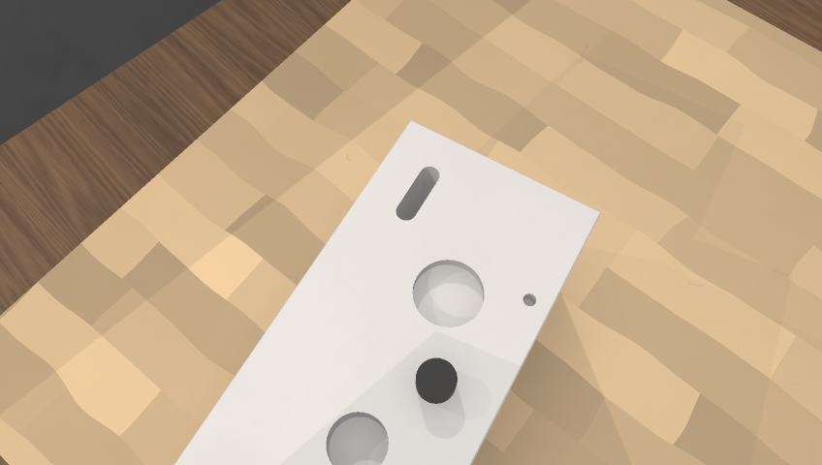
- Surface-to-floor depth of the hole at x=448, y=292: 0.5 centimetres
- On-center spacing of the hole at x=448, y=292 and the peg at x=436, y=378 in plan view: 3.1 centimetres
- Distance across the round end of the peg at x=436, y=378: 1.3 centimetres
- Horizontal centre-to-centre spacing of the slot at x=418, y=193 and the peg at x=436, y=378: 6.9 centimetres
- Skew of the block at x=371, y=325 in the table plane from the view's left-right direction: 60°
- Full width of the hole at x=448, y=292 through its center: 2.4 centimetres
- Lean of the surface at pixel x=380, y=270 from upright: 90°
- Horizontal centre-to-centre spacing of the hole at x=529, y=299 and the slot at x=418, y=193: 5.5 centimetres
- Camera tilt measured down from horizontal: 65°
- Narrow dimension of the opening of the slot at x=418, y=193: 0.7 centimetres
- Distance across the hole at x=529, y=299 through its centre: 0.4 centimetres
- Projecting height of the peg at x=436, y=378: 0.7 centimetres
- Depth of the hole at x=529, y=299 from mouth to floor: 0.5 centimetres
